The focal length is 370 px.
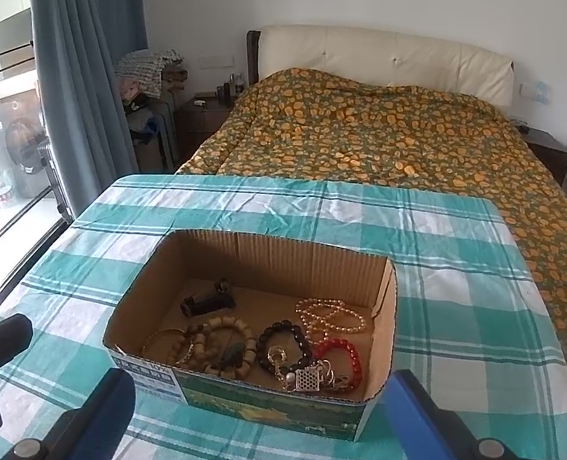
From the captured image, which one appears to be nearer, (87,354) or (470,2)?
(87,354)

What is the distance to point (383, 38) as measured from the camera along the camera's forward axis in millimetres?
2034

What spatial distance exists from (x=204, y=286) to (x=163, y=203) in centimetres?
29.0

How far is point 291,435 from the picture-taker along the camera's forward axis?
13.49 inches

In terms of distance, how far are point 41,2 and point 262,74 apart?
1.45 metres

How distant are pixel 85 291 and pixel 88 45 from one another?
165.1cm

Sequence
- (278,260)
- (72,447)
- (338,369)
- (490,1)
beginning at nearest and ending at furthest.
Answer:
(72,447), (338,369), (278,260), (490,1)

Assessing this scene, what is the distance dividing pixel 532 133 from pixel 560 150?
24.4 centimetres

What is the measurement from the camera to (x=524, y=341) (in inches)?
16.70

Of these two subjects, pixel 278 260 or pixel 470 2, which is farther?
pixel 470 2

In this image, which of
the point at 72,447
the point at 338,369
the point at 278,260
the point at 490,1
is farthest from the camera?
the point at 490,1

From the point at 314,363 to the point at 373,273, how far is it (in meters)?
0.14

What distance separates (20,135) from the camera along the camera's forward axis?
1.99m

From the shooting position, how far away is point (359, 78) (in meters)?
2.14

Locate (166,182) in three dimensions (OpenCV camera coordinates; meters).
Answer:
(-0.267, -0.113, 0.822)

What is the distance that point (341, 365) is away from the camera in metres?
0.41

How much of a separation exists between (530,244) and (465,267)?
752 mm

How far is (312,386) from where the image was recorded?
366 mm

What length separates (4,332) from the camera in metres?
0.13

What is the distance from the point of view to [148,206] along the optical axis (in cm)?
73.2

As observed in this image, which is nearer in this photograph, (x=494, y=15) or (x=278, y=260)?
(x=278, y=260)

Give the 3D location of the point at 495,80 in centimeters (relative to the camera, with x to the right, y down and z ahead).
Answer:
(137.9, -99.9, 198.9)

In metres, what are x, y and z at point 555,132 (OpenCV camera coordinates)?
(2.057, -0.793, 2.186)
